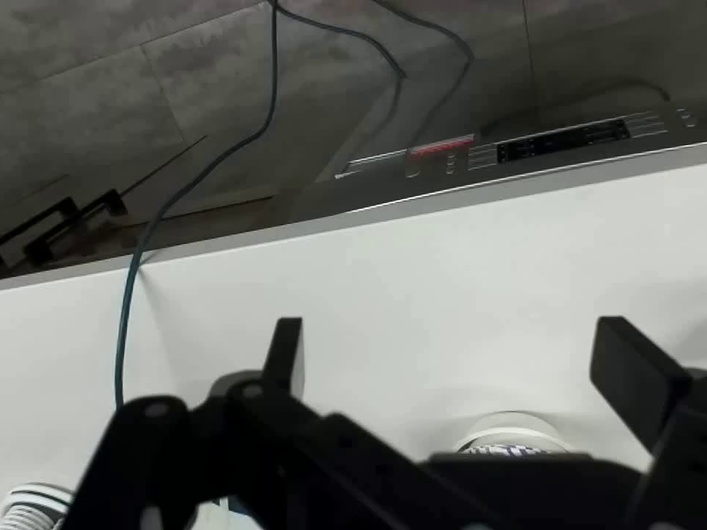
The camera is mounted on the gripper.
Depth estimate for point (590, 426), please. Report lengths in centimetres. It's 58.1 cm away.
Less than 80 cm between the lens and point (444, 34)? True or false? false
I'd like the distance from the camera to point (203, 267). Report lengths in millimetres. Close to 591 mm.
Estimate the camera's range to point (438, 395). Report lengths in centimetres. It's 61.0 cm away.
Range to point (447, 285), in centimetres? Roughly 53.2 cm from the viewpoint.
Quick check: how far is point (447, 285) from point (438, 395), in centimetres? Estimated: 15.0 cm.
